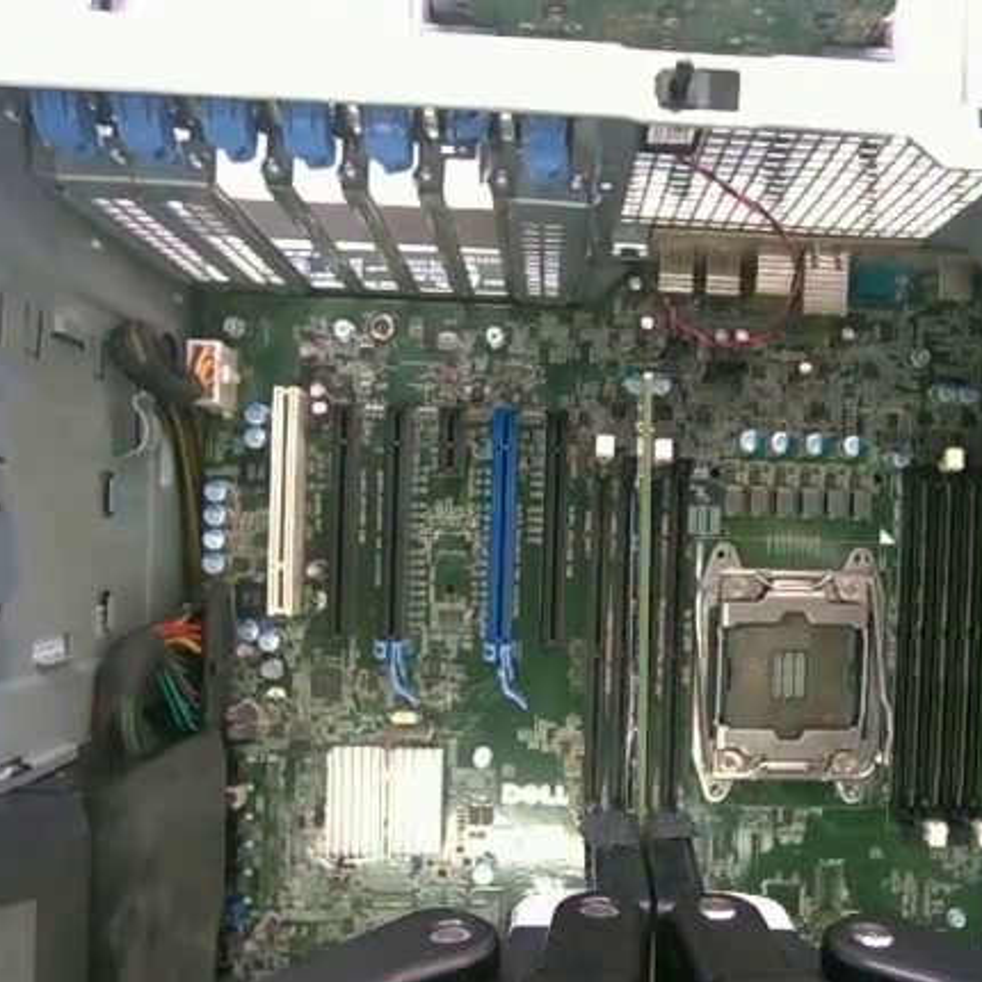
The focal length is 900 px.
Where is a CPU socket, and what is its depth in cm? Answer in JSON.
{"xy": [789, 683], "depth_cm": 35.8}
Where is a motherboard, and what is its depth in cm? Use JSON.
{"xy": [549, 565], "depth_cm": 35.2}
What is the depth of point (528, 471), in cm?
35.3
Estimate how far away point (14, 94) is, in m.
0.230
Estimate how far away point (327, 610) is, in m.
0.346
